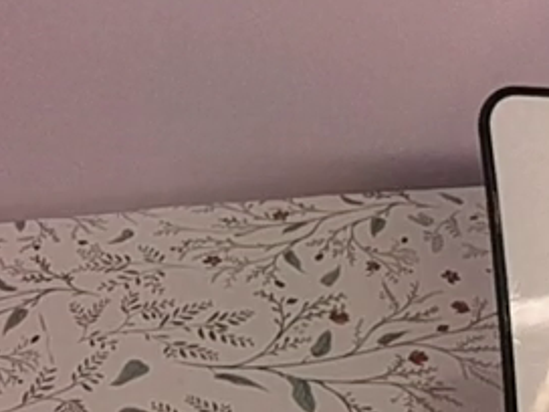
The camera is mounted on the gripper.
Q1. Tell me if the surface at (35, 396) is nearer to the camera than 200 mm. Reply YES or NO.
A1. NO

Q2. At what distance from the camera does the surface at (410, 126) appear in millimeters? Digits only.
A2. 687

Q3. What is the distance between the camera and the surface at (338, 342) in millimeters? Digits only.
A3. 531

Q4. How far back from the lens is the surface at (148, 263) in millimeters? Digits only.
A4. 603

